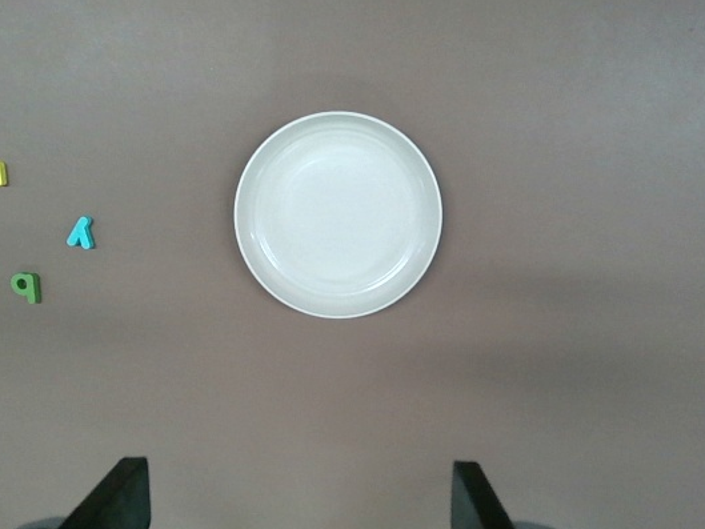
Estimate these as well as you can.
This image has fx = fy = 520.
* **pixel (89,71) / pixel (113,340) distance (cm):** 27.3
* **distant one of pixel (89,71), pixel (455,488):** pixel (89,71)
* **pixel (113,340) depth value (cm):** 54.8
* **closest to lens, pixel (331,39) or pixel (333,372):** pixel (331,39)
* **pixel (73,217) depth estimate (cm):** 51.6
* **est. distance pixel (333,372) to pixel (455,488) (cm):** 42.2
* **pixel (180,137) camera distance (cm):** 49.8
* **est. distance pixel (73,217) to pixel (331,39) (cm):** 31.0
